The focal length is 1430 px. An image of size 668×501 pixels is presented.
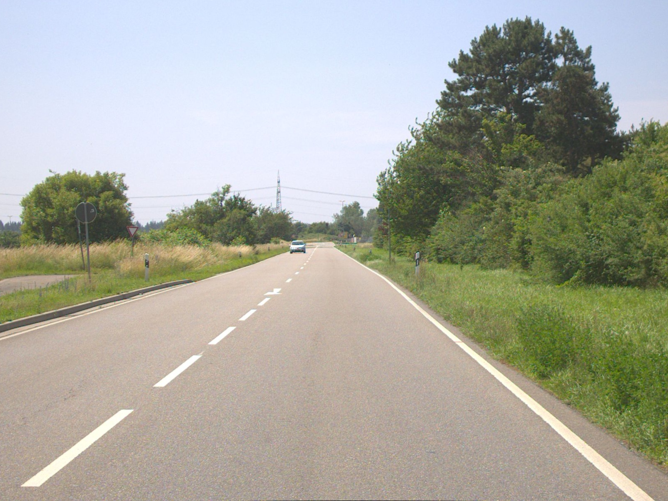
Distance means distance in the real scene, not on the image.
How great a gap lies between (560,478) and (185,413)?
14.5 ft

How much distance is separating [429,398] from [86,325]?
14110 millimetres

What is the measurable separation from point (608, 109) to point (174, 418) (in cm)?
6112

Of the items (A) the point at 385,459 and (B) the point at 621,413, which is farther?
(B) the point at 621,413

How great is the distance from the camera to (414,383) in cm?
1487

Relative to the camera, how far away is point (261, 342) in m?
20.9

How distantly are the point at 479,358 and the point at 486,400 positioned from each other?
4474mm

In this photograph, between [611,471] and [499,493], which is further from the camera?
[611,471]

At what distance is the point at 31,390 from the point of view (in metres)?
14.9

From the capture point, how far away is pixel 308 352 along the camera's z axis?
1901 centimetres

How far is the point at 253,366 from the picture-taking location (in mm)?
17124

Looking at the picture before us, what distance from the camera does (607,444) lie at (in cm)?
1038

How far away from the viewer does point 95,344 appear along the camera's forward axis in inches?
841

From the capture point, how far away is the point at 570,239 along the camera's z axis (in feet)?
122

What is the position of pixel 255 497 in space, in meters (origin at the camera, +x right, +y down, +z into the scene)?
(-0.46, 1.44, 8.38)

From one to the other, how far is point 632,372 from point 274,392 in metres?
4.04

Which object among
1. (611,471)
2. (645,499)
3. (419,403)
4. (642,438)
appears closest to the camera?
(645,499)

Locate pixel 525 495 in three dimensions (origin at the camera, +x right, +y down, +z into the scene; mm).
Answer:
(1130, 1439, 8457)

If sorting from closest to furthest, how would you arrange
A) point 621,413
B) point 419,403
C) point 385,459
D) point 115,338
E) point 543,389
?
point 385,459 < point 621,413 < point 419,403 < point 543,389 < point 115,338

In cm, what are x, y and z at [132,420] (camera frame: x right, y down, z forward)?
(-168, 141, 1200)

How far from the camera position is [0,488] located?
8.85 meters

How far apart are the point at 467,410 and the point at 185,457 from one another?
340cm

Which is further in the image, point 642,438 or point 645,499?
point 642,438
